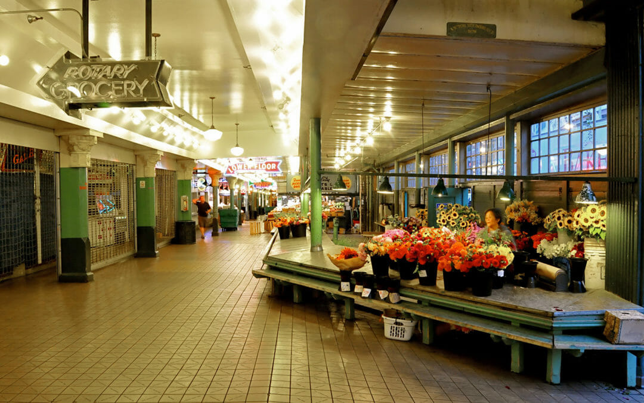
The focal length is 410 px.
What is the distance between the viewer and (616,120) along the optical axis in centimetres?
412

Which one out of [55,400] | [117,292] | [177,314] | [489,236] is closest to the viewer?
[55,400]

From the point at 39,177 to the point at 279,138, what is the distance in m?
6.97

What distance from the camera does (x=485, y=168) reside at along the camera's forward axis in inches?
337

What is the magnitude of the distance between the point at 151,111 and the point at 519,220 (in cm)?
848

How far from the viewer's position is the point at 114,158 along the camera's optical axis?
1056cm

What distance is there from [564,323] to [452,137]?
6.76 metres

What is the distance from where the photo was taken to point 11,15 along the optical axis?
4613mm

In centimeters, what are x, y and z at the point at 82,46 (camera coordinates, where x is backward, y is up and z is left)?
(-391, 148, 230)

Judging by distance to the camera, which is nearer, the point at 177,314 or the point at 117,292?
the point at 177,314

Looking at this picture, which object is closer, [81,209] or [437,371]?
[437,371]

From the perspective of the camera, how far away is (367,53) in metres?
3.91

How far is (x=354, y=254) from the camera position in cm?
521

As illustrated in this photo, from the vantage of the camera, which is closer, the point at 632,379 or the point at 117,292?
the point at 632,379

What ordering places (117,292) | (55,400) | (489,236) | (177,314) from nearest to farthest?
(55,400)
(489,236)
(177,314)
(117,292)

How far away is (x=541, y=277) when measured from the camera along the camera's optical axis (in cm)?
455

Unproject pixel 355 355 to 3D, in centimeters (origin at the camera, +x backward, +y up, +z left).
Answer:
(-437, -165, -35)

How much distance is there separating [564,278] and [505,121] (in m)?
3.69

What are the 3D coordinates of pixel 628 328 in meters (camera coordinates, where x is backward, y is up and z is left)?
(-3.45, -1.08, -2.59)

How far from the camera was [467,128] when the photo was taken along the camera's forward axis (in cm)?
862

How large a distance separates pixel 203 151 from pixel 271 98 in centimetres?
844

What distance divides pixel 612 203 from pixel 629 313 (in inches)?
47.8

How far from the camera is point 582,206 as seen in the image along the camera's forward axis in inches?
219
